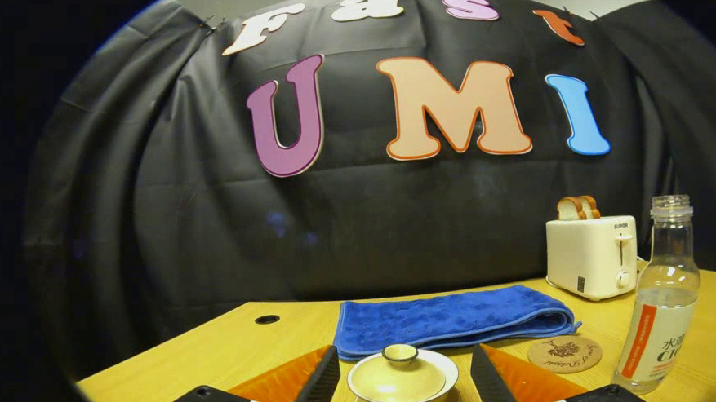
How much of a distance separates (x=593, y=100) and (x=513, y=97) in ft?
1.032

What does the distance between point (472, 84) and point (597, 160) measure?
0.414m

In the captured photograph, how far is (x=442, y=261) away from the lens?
0.557 meters

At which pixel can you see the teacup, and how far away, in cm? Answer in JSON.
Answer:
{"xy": [402, 392], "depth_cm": 12.8}

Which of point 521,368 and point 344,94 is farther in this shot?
point 344,94

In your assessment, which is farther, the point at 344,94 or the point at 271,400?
the point at 344,94

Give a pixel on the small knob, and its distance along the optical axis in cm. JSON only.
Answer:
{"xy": [400, 353], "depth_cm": 15.7}

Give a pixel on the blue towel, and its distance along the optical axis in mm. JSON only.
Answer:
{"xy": [451, 317], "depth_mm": 312}

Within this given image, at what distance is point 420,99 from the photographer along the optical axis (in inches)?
21.96

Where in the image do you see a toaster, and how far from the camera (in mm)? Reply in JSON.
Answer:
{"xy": [591, 255], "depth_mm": 299}

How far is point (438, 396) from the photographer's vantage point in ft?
0.395

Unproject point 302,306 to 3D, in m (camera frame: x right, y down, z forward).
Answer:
(-0.143, 0.276, 0.577)

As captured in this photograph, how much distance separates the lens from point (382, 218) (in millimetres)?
580

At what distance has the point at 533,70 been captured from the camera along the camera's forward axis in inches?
21.40

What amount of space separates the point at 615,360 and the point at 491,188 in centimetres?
47.6

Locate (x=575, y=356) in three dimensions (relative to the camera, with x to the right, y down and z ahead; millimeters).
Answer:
(224, 183, 158)

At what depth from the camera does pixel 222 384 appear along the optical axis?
0.203 metres

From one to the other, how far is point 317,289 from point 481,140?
0.557 m

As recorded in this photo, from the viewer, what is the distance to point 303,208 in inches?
24.29

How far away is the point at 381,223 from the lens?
58.1cm

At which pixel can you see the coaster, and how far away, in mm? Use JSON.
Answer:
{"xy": [564, 354], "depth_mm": 172}

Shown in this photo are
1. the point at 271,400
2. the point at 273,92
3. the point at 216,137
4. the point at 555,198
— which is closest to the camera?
the point at 271,400
